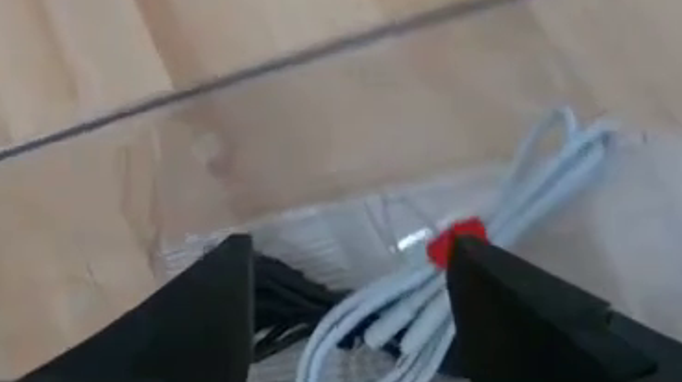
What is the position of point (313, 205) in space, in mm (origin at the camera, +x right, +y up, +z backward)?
(-11, -6, -233)

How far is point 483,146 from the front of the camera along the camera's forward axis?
21.6cm

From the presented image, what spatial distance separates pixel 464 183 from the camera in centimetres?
21.6

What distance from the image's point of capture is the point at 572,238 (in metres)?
0.203

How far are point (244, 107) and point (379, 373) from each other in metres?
0.118

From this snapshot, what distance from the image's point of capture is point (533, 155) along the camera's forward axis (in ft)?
0.674

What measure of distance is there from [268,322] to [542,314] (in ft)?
0.458

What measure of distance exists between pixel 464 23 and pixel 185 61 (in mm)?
121

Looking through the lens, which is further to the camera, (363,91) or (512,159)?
(363,91)

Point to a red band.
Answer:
[459,237]

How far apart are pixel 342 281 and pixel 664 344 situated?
0.521ft

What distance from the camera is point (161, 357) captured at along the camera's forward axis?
0.204 feet

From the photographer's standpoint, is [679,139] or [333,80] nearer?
[679,139]

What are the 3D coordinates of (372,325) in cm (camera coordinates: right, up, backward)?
(0.9, -4.1, -18.8)

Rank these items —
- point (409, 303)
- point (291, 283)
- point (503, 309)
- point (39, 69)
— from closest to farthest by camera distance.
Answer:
point (503, 309) < point (409, 303) < point (291, 283) < point (39, 69)

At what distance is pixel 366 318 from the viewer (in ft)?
0.621

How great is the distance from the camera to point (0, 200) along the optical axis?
0.282 metres

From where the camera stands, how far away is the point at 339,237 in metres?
0.227
